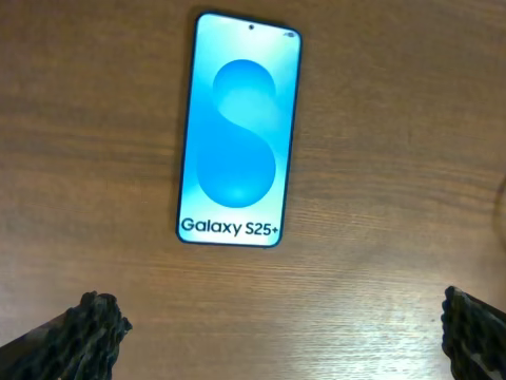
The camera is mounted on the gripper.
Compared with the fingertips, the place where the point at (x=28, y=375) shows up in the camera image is lower.
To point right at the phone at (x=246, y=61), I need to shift 2.8 cm left and 4.8 cm up.
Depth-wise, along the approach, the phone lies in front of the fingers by 18.8 cm.
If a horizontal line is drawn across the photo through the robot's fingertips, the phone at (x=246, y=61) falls above it.
